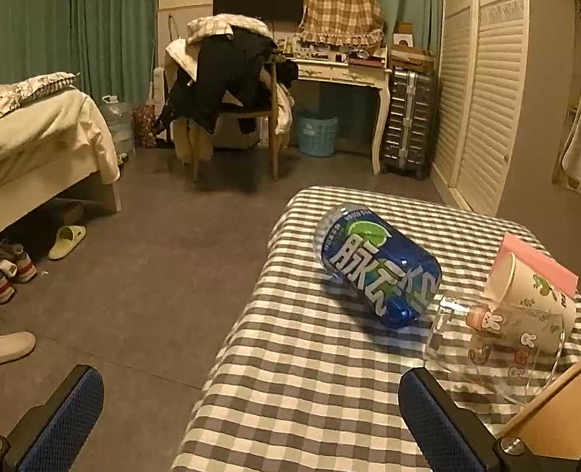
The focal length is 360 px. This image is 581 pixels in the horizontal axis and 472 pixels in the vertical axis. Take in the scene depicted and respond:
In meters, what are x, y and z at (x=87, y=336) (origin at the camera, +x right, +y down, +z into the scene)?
(-0.564, 0.275, 0.864)

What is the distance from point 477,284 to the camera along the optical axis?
346 millimetres

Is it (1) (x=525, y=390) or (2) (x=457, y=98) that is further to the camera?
(2) (x=457, y=98)

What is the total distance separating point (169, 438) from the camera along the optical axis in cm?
64.1

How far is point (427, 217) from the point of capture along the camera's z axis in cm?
48.7

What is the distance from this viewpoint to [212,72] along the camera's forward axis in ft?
4.70

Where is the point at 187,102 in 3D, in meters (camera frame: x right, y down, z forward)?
(-0.487, -0.663, 1.636)

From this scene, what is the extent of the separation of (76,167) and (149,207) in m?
0.46

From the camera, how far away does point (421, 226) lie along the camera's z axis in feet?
1.51

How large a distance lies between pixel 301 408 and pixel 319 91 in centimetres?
261.4

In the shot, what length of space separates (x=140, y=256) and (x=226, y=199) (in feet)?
2.03

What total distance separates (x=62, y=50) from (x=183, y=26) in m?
1.21

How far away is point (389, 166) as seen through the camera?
2.36 meters

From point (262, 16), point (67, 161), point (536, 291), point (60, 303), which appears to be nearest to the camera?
point (536, 291)

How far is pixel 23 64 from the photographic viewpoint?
6.923 ft

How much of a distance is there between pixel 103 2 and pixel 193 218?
2.60m

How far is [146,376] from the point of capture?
0.78 meters

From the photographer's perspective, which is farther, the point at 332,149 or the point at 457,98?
the point at 332,149

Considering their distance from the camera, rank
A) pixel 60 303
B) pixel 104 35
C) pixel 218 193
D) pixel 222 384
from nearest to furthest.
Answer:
pixel 222 384, pixel 60 303, pixel 218 193, pixel 104 35

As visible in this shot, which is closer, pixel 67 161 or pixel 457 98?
pixel 67 161

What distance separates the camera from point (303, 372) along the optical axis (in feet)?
0.76

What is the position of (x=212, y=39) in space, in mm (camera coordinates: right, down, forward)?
(-318, -882, 1410)

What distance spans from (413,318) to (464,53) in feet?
6.59
